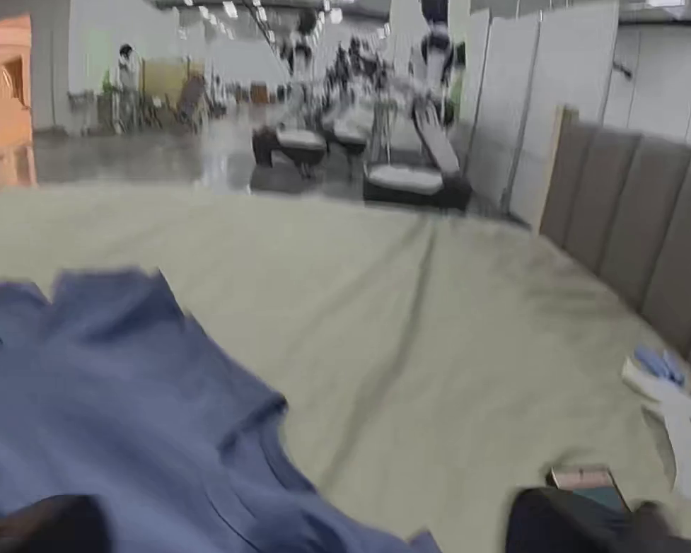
> I'm trying to tell which is farther from the camera, the surface at x=213, y=234 or the surface at x=524, y=182.
The surface at x=524, y=182
> Find the distance between the surface at x=165, y=462 and the surface at x=342, y=142.
498.3cm
> Which has the lower depth value, the surface at x=342, y=142 or the surface at x=231, y=322?
The surface at x=231, y=322
> Can you tell how far the surface at x=289, y=334 is from the camera?
46.1cm
